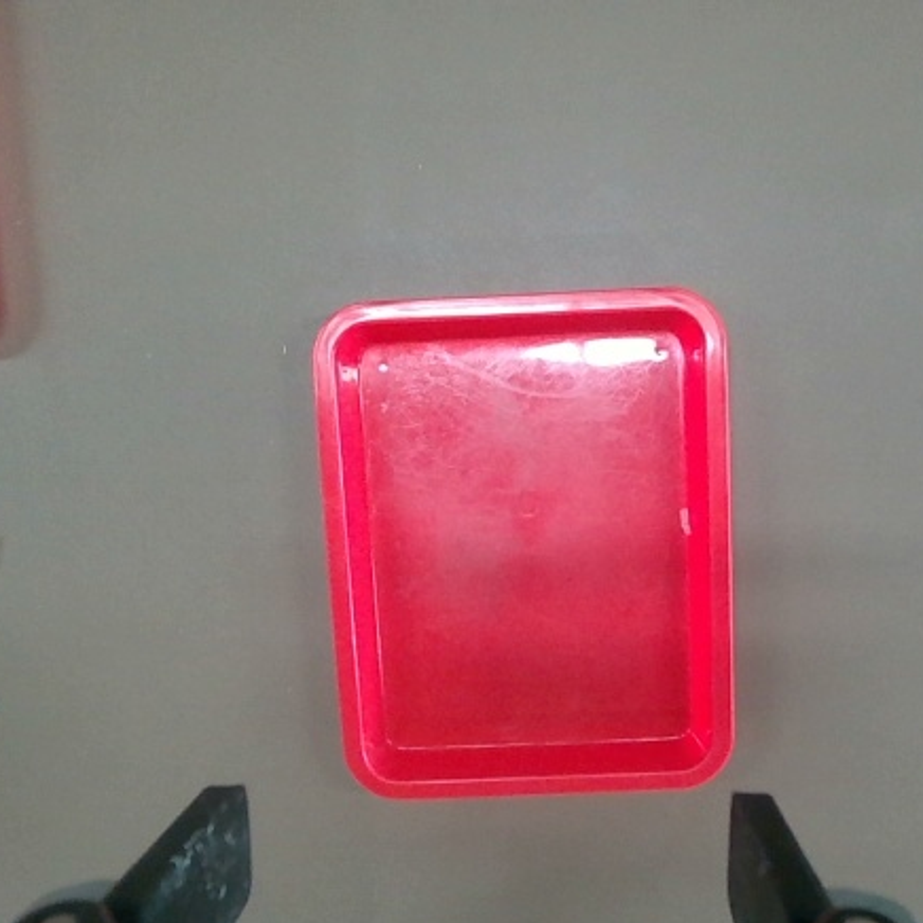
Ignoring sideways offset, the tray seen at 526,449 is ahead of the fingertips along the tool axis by 15.9 inches.
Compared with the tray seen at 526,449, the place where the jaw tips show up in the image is lower.
